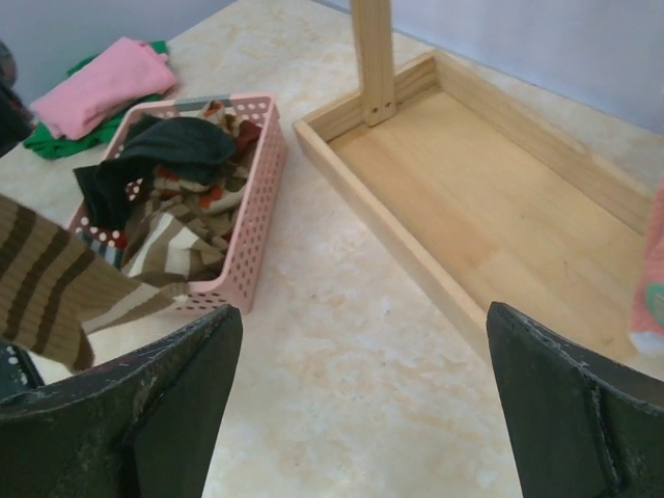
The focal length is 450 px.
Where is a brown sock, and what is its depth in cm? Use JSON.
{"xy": [22, 277], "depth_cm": 24.2}
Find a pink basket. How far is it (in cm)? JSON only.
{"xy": [230, 289], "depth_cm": 44.2}
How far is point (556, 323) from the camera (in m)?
0.435
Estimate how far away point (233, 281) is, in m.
0.446
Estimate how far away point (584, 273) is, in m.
0.460
